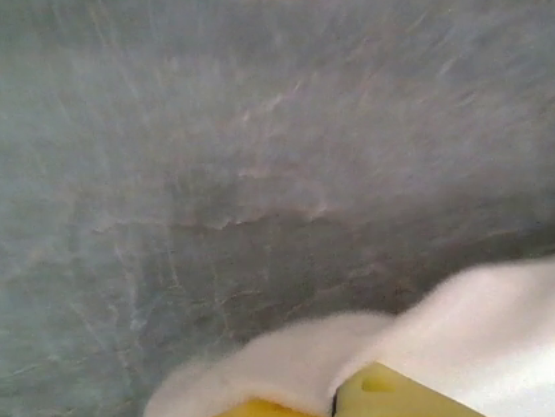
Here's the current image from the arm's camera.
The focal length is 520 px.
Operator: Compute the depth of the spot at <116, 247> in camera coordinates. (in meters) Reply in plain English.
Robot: The depth of the spot at <116, 247> is 0.226 m.
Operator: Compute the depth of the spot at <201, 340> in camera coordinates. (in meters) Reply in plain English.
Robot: The depth of the spot at <201, 340> is 0.233 m.
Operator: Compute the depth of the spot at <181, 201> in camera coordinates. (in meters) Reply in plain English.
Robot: The depth of the spot at <181, 201> is 0.229 m.
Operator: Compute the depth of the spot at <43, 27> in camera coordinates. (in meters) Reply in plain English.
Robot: The depth of the spot at <43, 27> is 0.218 m.
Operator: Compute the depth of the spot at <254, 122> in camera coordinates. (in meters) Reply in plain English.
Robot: The depth of the spot at <254, 122> is 0.231 m.
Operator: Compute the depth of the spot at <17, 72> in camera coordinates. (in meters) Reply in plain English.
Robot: The depth of the spot at <17, 72> is 0.218 m.
